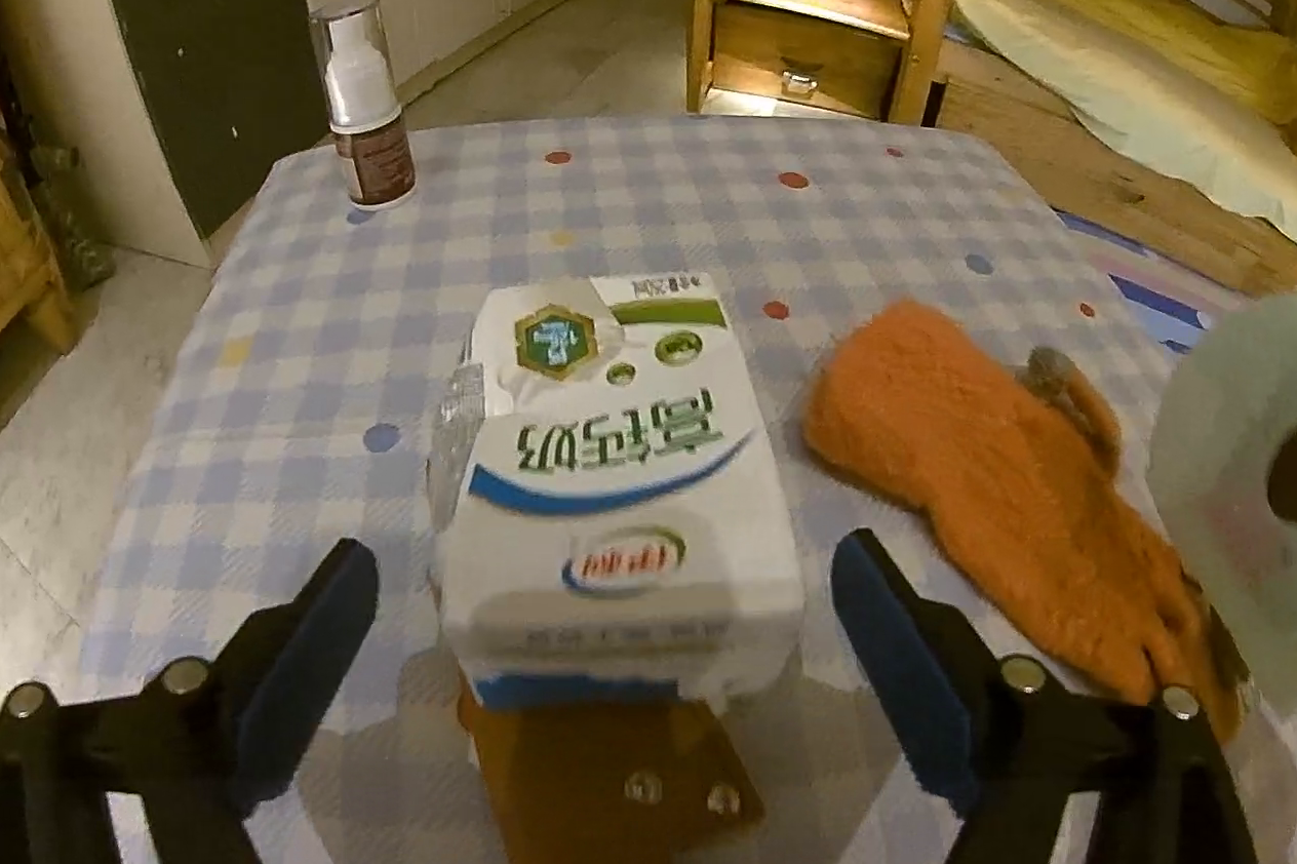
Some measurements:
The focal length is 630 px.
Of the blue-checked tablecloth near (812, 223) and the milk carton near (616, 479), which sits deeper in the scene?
the blue-checked tablecloth
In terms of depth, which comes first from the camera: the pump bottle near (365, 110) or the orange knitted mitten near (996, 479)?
The orange knitted mitten, it seems.
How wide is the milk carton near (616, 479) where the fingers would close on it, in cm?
Close to 7.1 centimetres.
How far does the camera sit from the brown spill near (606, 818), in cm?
10.5 centimetres, roughly.
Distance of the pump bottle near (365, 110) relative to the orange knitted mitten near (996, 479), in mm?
~273 millimetres
